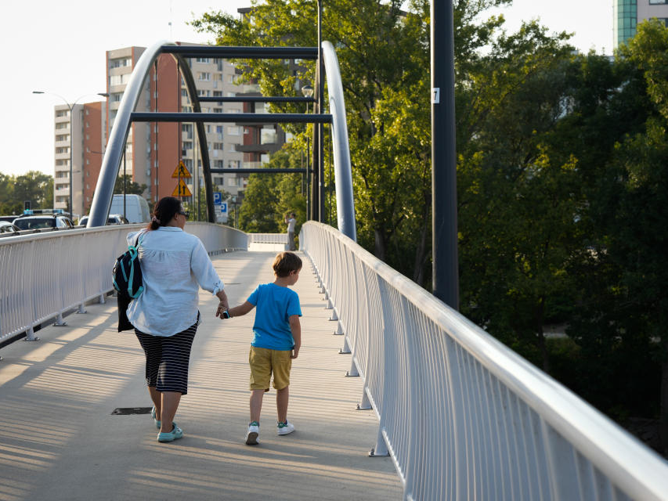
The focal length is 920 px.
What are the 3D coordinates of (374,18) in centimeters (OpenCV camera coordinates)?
(172, -978, 3865)

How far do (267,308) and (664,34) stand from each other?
34.0 m

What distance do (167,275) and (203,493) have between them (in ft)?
5.03

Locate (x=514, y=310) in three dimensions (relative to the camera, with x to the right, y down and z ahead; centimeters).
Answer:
(836, 278, 4256)

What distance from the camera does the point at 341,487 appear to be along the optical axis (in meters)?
4.68

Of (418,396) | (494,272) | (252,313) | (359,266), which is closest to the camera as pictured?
(418,396)

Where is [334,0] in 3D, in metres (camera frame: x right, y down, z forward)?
(0.03, -10.64, 39.00)

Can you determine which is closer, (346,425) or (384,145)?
(346,425)

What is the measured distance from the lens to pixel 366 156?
3956 cm

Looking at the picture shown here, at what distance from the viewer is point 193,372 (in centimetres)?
817

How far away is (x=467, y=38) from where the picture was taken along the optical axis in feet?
124

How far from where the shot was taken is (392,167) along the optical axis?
4005 cm

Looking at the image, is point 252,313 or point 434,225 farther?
point 252,313

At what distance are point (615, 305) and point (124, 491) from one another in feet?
116

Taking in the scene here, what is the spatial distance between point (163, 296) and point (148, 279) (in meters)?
0.15

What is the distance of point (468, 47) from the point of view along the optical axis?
38.4 m

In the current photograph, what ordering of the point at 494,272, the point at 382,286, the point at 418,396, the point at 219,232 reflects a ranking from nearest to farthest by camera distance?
the point at 418,396 → the point at 382,286 → the point at 219,232 → the point at 494,272

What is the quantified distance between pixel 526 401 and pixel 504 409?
450 millimetres

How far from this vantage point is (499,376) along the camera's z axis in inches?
94.3

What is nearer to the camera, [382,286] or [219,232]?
[382,286]

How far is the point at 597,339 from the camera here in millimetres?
38239

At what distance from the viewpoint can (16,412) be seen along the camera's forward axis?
6419 millimetres

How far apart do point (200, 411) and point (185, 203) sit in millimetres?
41973
